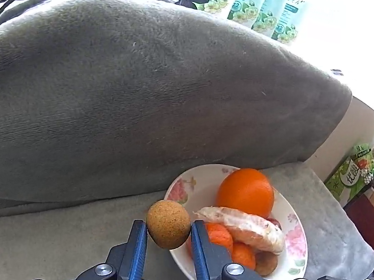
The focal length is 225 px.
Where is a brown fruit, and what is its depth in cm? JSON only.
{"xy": [168, 224], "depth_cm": 11.3}
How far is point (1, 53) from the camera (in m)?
0.082
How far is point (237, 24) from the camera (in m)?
0.169
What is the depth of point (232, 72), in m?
0.179
